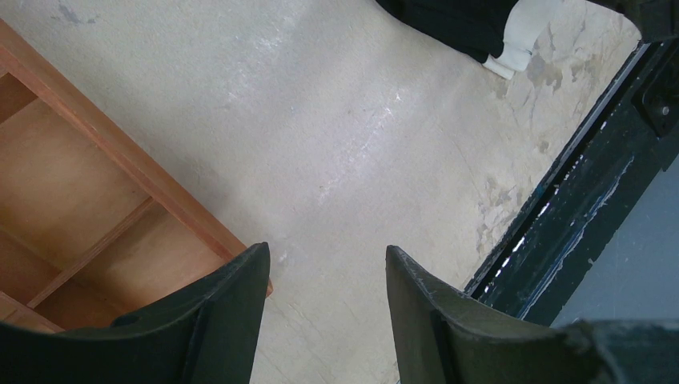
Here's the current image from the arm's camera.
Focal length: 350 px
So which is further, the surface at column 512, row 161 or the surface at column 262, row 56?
the surface at column 512, row 161

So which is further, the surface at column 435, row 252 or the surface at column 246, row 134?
the surface at column 435, row 252

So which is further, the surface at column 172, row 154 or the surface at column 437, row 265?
the surface at column 437, row 265

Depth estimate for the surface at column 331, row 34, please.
25.0 centimeters

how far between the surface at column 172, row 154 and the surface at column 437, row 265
24.3 centimeters

